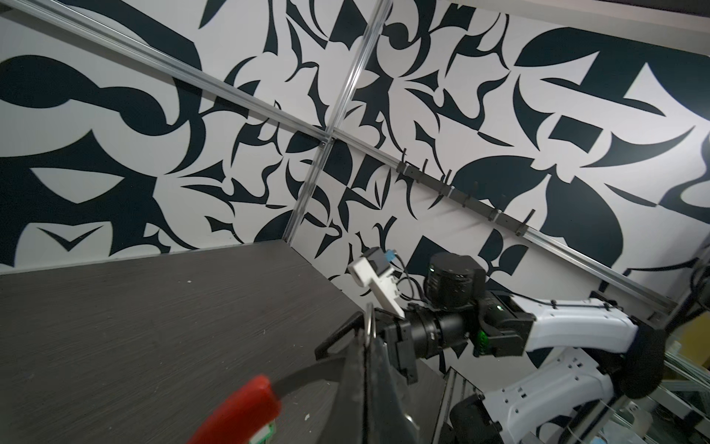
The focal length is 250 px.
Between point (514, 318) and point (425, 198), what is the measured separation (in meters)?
0.491

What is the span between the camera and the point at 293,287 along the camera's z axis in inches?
29.34

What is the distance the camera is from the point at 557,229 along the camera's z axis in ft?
2.113

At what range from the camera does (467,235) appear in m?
0.739

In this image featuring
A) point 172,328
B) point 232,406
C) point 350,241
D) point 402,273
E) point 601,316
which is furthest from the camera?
point 350,241

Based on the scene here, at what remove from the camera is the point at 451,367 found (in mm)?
754

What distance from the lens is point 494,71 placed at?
712mm

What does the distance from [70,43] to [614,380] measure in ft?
3.214

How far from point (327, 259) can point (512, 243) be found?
0.622m

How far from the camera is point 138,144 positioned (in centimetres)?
51.0

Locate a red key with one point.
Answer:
(238, 407)

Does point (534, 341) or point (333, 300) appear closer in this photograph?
point (534, 341)

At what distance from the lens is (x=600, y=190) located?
1.993 feet

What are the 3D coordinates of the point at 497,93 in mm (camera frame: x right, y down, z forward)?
(380, -315, 707)

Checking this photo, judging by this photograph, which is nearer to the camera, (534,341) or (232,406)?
(232,406)

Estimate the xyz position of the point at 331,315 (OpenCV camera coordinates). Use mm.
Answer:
(-94, 277, 711)

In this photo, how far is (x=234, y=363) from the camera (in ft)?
1.511

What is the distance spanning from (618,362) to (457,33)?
2.707 feet
